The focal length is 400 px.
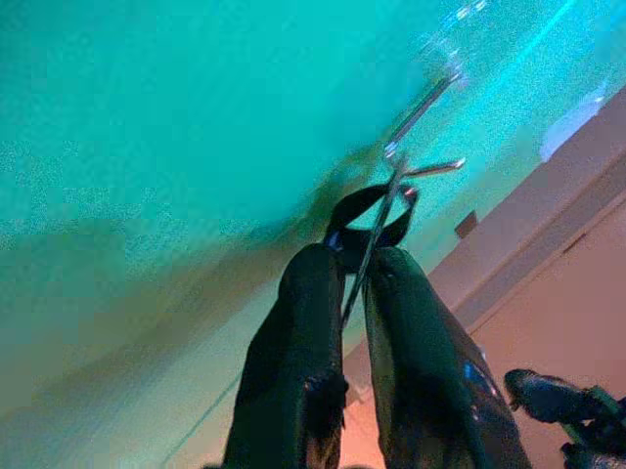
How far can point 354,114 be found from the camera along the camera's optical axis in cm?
8.0

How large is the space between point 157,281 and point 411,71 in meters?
0.066

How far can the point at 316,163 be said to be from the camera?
0.274 ft

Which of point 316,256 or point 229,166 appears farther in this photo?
point 316,256

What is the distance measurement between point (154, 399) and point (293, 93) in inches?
4.09

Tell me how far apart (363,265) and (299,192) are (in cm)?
2.7

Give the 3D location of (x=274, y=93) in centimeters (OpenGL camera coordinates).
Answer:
(-0.7, 2.2, -6.3)

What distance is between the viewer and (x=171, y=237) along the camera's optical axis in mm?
71

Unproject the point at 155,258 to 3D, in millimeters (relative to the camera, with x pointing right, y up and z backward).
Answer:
(-29, -5, -72)

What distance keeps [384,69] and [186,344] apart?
8.4cm

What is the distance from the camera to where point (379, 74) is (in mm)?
76

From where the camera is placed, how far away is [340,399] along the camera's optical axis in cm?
6.6

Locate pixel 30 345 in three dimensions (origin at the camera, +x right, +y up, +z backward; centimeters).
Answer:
(-4.9, -1.9, -6.7)

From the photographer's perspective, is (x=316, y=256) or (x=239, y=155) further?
(x=316, y=256)

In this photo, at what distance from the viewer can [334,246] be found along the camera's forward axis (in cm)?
10.4

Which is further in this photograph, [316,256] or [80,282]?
[316,256]

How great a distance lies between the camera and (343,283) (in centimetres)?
9.6

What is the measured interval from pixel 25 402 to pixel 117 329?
2.2 centimetres

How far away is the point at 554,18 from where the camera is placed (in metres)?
0.110

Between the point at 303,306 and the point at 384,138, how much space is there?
4.3 centimetres

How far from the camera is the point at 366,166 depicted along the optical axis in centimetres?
9.6
